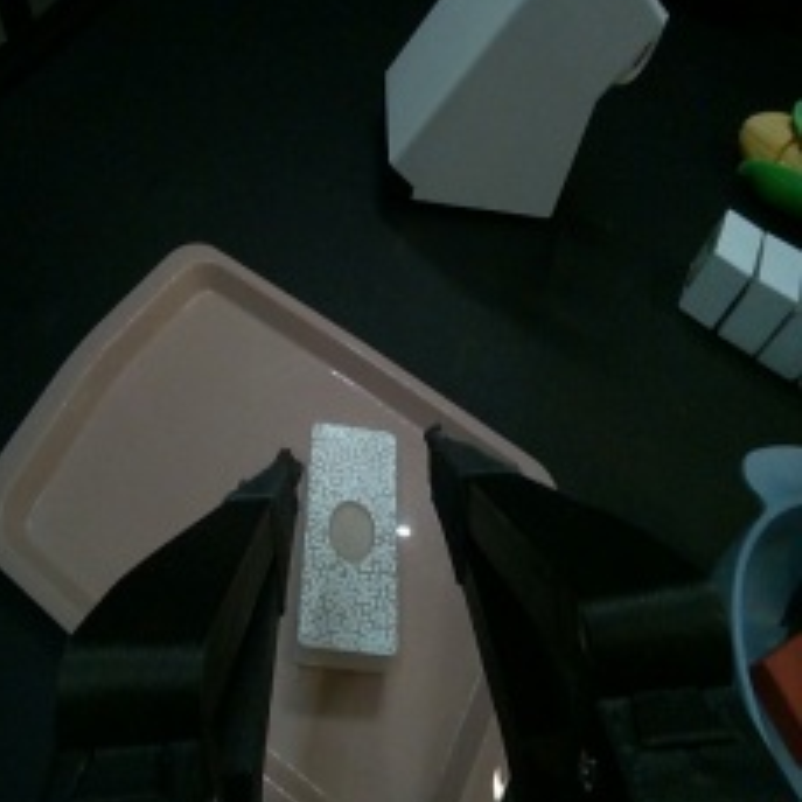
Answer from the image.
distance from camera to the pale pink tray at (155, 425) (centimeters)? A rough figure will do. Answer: 25 cm.
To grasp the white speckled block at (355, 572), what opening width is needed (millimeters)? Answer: 36 mm.
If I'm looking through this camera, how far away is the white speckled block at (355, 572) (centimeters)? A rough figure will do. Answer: 20 cm.
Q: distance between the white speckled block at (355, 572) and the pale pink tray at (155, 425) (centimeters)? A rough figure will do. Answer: 11 cm.
